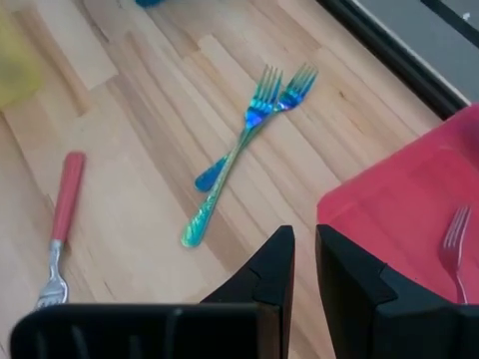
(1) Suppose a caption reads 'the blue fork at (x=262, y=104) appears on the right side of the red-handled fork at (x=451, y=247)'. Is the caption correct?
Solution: no
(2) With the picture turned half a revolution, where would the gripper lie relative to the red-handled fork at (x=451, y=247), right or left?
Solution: right
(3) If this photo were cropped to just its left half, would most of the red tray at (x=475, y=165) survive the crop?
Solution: no
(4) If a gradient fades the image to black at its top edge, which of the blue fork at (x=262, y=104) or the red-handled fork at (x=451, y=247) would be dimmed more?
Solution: the blue fork
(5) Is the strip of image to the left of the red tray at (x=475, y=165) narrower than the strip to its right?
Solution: no
